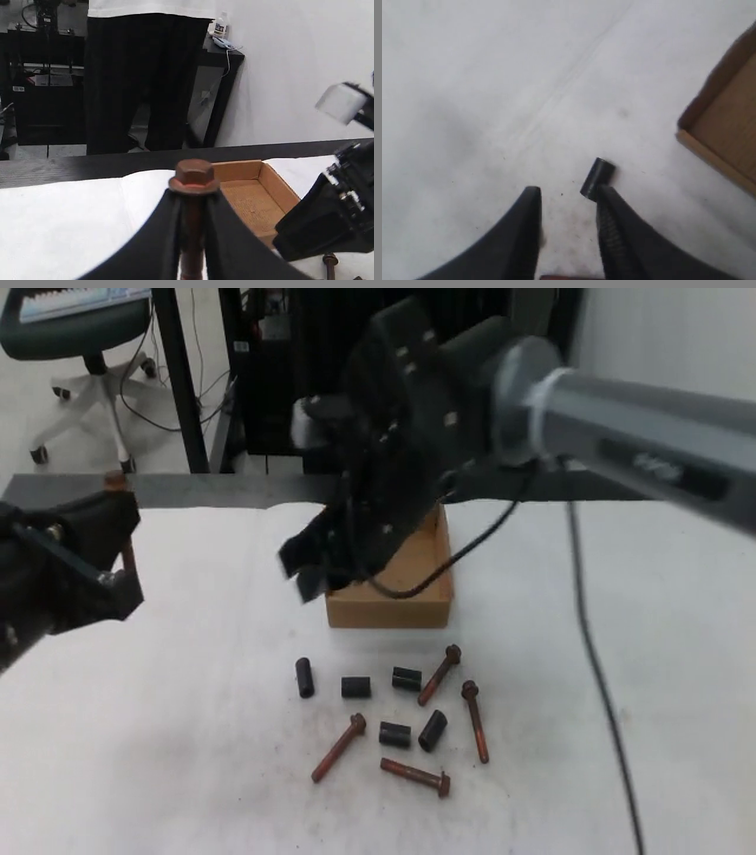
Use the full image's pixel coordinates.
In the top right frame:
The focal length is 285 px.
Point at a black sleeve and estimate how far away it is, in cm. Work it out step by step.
Location: (598, 177)
Edges: (588, 199), (607, 161)
Span in pixels = √((607 − 588)² + (199 − 161)²) = 42 px
Real span ≈ 3.4 cm
Distance from the camera = focal length × real span / span in pixels = 285 × 3.4 / 42 = 23.1 cm
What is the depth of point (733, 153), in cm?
21.7
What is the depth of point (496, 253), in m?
0.070
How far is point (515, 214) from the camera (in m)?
0.090
